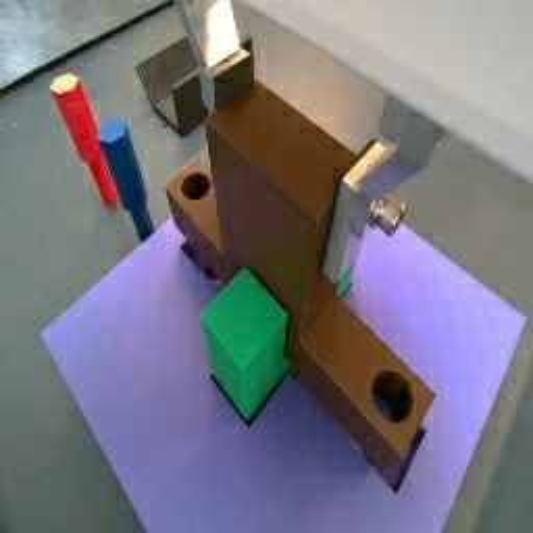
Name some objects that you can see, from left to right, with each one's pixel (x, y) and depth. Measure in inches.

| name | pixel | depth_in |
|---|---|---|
| red peg | [71, 98] | 10.4 |
| blue peg | [113, 138] | 9.1 |
| purple square board | [132, 352] | 8.1 |
| black metal bracket | [169, 78] | 16.4 |
| green block | [244, 325] | 6.0 |
| green block | [344, 284] | 8.4 |

